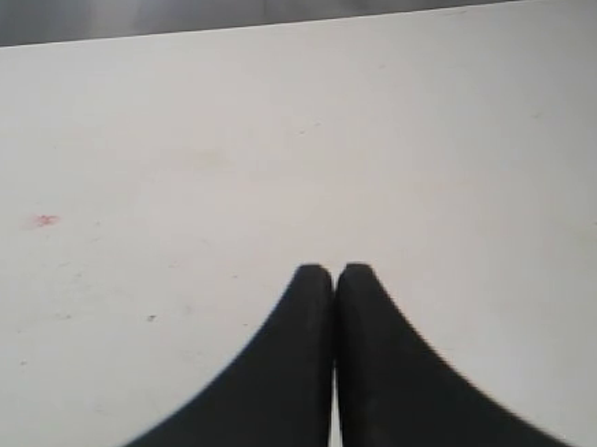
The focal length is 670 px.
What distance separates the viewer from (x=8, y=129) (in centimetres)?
54.0

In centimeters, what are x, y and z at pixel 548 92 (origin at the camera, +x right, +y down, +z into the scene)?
(19.5, -10.3, 51.6)

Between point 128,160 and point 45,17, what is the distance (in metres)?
0.472

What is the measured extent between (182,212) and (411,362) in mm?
367

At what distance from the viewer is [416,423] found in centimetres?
6.9

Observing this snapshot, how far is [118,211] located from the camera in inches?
17.57

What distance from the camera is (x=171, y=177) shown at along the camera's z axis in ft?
1.546

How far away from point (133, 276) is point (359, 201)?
14.5 centimetres

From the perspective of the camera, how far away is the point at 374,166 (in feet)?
1.513

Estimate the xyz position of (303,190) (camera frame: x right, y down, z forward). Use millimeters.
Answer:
(3, -22, 446)

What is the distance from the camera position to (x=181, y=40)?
64.9 cm

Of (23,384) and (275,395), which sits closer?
(275,395)

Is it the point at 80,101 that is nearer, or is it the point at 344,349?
the point at 344,349

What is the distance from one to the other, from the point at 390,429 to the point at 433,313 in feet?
0.970

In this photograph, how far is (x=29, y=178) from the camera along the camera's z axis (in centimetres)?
48.3

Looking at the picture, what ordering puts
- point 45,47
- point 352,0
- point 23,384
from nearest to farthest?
point 23,384, point 45,47, point 352,0

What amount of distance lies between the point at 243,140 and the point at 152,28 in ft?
1.372

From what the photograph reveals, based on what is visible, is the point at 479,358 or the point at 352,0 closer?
the point at 479,358

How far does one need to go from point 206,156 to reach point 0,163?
0.151 m

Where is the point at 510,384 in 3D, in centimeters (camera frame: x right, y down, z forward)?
(9.8, 7.5, 31.9)

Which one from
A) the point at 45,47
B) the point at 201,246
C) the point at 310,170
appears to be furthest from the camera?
the point at 45,47

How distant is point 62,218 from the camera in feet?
1.463

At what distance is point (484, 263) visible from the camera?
1.247 feet
